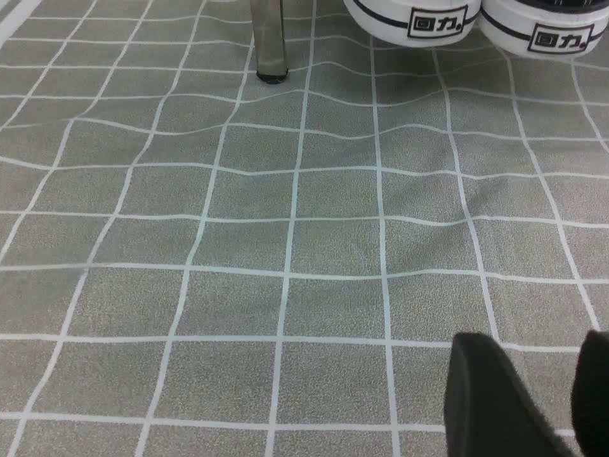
<question>Which is the closer of the two, pixel (143,24) or pixel (156,120)?</question>
<answer>Pixel (156,120)</answer>
<question>Say the depth of pixel (471,226). Give it in centimetres.</question>
<answer>29.3 centimetres</answer>
<question>Work out how far pixel (351,171) is from the camera's viewpoint. Give it in centimetres.</question>
<answer>32.6 centimetres</answer>
<question>At what distance from the camera does pixel (341,287) appear? Give it in centimetres.</question>
<answer>26.6 centimetres</answer>
<question>Depth to pixel (126,310), please. Give it in centimetres.</question>
<answer>26.0 centimetres</answer>
<question>How far away does pixel (72,196) sit from the point where this was shot? Give it in centimetres.</question>
<answer>31.4 centimetres</answer>
<question>How far is pixel (126,310) from pixel (143,24)? Give it in centimetres.</question>
<answer>28.3 centimetres</answer>
